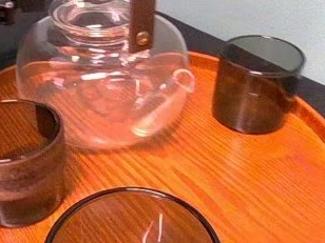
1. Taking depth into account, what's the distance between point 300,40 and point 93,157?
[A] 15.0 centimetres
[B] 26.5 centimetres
B
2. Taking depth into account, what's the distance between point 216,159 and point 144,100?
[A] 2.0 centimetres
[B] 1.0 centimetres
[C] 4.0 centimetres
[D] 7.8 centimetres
D
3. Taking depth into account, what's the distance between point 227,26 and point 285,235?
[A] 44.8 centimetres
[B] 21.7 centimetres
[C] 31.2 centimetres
C
